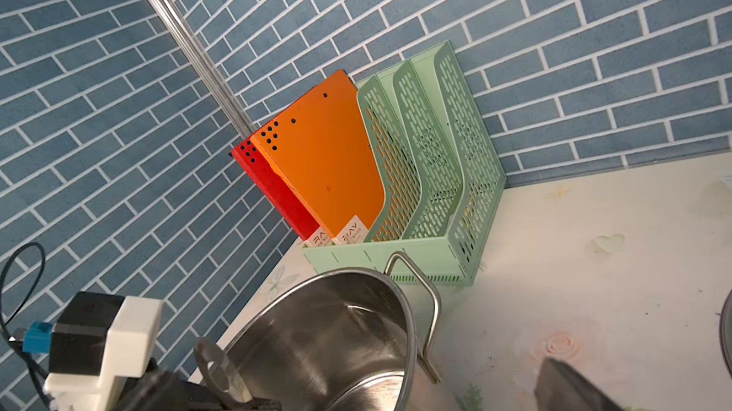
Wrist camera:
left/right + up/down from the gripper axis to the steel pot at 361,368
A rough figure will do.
Go 1cm right and 35cm down.
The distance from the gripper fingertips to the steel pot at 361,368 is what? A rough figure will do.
Looks like 43cm.
